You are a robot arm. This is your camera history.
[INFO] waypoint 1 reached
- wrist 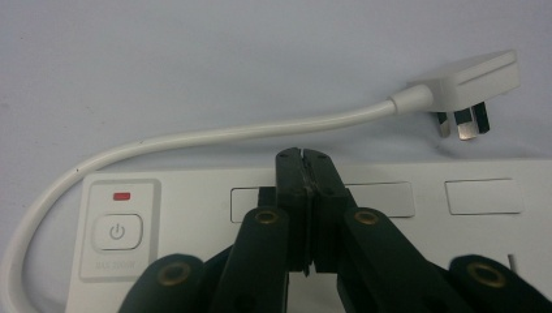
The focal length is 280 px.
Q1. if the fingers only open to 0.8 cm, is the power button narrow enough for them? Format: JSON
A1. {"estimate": false}

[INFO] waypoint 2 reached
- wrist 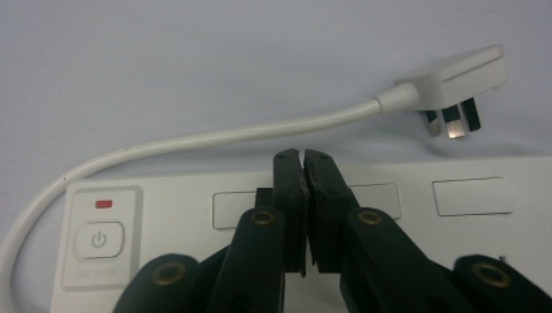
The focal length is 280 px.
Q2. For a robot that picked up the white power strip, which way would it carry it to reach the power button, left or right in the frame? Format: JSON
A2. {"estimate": "left"}

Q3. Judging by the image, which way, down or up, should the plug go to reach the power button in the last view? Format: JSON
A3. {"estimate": "down"}

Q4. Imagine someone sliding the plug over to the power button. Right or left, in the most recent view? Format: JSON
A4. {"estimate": "left"}

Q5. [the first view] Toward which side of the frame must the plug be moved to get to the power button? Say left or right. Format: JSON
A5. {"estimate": "left"}

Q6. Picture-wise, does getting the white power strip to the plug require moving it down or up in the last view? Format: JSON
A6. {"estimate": "up"}

